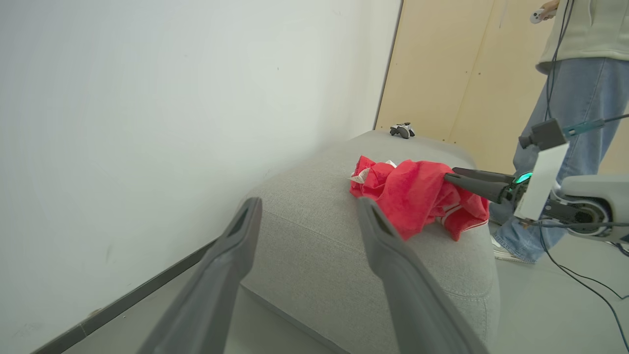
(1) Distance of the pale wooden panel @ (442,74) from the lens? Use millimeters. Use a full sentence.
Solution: In camera coordinates, the pale wooden panel @ (442,74) has a depth of 1617 millimeters.
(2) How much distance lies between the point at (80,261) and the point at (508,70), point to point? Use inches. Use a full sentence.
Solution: The point at (80,261) and the point at (508,70) are 87.1 inches apart.
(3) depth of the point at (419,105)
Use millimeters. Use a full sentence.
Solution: The estimated depth of the point at (419,105) from the camera is 1745 millimeters.
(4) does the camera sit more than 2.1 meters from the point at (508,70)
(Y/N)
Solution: N
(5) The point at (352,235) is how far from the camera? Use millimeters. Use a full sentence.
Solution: The distance between the lens and the point at (352,235) is 461 millimeters.
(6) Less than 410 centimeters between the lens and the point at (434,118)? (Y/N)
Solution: Y
